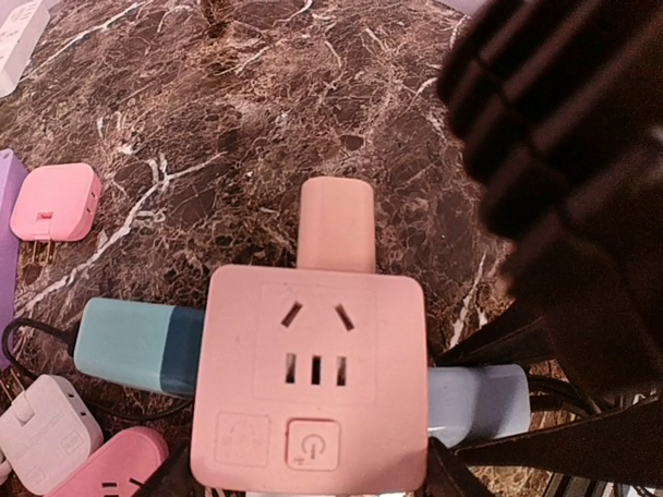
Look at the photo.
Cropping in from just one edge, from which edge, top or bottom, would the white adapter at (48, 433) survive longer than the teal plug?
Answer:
top
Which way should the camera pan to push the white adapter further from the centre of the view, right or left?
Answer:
right
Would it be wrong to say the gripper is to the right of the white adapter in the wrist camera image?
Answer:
no
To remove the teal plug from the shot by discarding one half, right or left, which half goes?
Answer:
left
